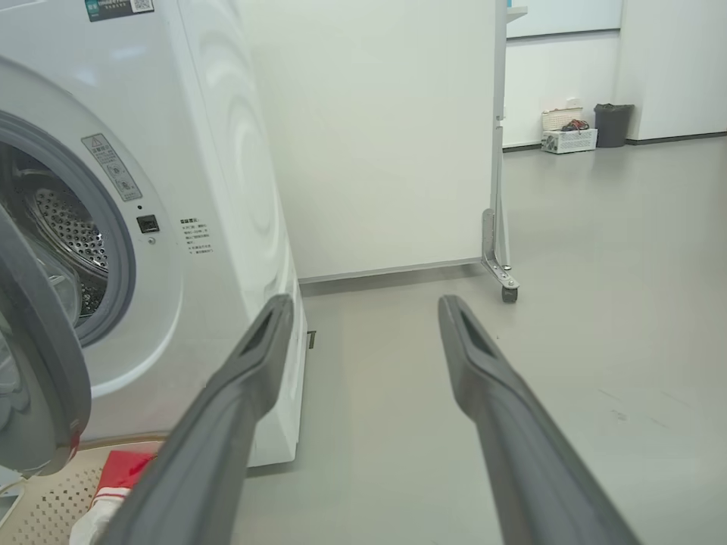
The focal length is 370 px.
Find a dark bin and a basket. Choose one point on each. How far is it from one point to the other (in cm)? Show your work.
Dark bin: at (612, 114), depth ≈ 298.4 cm
Basket: at (554, 118), depth ≈ 322.6 cm
Difference across the image ≈ 36.2 cm
Depth difference = 322.6 - 298.4 = 24.2 cm
Distance = sqrt(difference across the image^2 + depth difference^2) = sqrt(36.2^2 + 24.2^2) = 43.5 cm
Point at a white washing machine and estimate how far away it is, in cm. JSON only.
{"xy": [83, 99], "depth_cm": 39.0}
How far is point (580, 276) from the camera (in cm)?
116.4
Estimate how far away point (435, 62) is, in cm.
94.4
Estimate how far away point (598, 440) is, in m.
0.641
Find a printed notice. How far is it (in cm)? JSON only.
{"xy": [97, 144], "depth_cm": 42.4}
